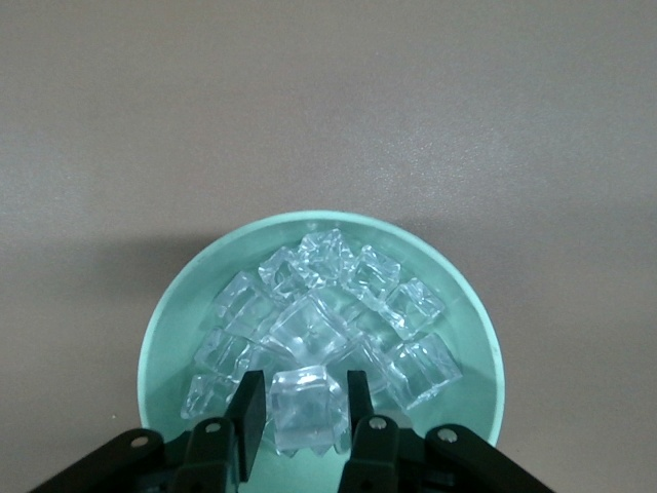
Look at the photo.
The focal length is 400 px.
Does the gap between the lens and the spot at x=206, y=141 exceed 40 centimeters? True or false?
False
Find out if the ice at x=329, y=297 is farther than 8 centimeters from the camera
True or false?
True
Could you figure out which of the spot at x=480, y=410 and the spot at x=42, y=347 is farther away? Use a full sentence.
Measured from the camera, the farther of the spot at x=480, y=410 and the spot at x=42, y=347 is the spot at x=42, y=347.
